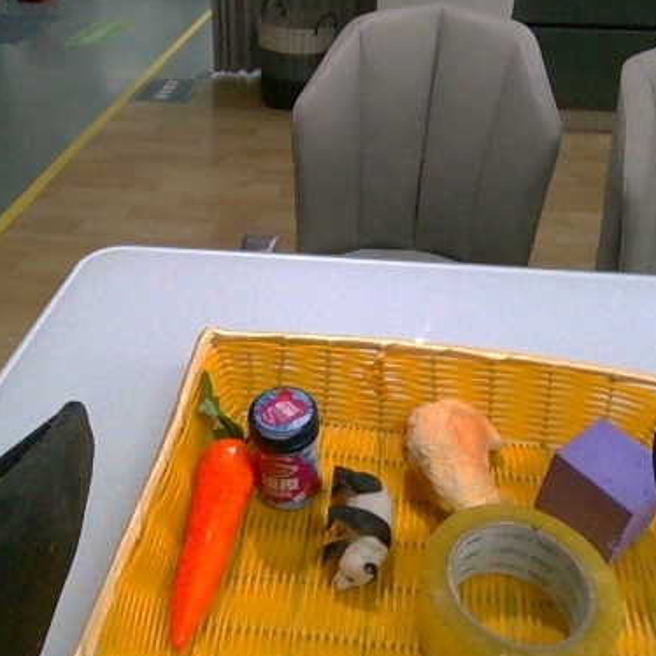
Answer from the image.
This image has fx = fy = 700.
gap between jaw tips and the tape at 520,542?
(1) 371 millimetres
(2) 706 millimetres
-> (1) 371 millimetres
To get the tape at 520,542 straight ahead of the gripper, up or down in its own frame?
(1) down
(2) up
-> (1) down
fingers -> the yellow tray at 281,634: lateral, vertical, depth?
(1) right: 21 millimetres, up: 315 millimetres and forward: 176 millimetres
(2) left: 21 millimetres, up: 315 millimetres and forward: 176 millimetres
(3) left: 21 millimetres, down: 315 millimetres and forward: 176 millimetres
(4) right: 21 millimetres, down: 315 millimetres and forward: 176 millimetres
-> (3) left: 21 millimetres, down: 315 millimetres and forward: 176 millimetres
